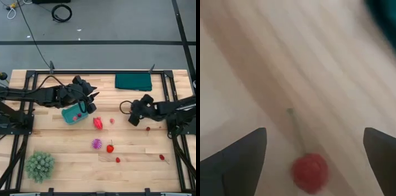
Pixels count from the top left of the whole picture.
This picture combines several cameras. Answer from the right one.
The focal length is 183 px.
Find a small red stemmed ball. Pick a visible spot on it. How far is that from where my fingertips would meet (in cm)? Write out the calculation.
Where the fingertips would meet: pixel (318, 133), depth ≈ 10.9 cm
Small red stemmed ball: pixel (309, 172), depth ≈ 13.0 cm
Forward = object depth - fingertip depth = 13.0 - 10.9 = 2.1 cm
Right of the fingertips ≈ -0.4 cm
Down from the fingertips ≈ 3.1 cm
Total distance = √(forward² + right² + down²) = √(2.1² + (-0.4)² + 3.1²) = 3.8 cm
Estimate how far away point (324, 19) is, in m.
0.20
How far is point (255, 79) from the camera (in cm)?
15.1
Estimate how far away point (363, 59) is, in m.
0.20
